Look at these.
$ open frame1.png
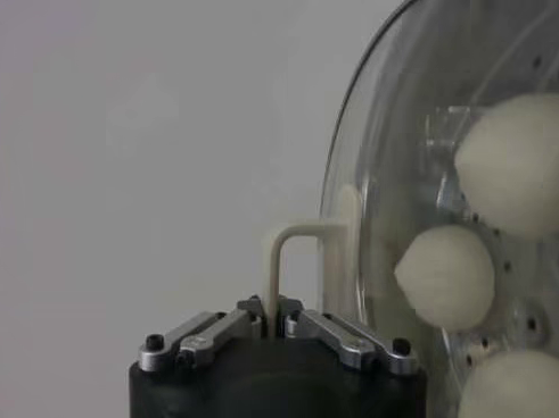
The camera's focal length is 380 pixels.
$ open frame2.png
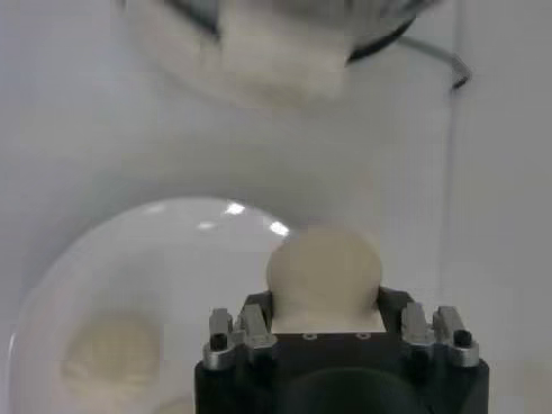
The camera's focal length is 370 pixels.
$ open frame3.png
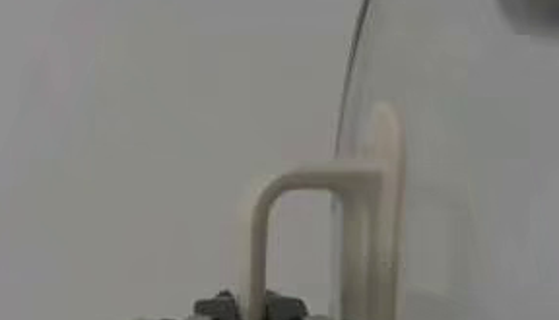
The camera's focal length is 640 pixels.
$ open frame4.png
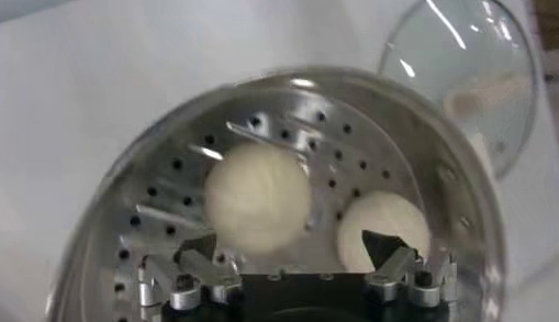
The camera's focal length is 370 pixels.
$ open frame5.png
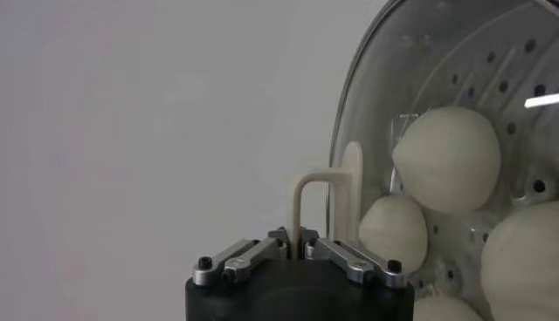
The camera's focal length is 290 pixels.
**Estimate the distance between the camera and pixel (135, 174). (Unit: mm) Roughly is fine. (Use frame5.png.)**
497 millimeters.

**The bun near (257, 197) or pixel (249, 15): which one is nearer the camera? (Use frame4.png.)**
The bun near (257, 197).

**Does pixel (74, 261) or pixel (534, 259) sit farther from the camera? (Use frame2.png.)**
Pixel (534, 259).

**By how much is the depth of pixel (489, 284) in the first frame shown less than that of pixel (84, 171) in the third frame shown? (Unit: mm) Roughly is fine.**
304 millimeters.

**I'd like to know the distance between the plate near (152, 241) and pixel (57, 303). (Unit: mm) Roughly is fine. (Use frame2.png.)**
99 millimeters.

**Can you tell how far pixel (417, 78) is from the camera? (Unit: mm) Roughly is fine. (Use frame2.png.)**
520 millimeters.

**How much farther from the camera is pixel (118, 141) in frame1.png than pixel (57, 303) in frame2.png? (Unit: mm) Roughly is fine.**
123 millimeters.

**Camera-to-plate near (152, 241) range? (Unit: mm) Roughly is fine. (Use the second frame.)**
391 millimeters.

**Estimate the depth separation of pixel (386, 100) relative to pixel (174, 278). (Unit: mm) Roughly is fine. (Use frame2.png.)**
100 millimeters.

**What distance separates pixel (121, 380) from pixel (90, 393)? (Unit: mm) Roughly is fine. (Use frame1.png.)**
45 millimeters.

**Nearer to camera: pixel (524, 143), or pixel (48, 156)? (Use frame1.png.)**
Pixel (524, 143).

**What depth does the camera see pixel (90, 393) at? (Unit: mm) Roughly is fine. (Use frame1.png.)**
474 millimeters.

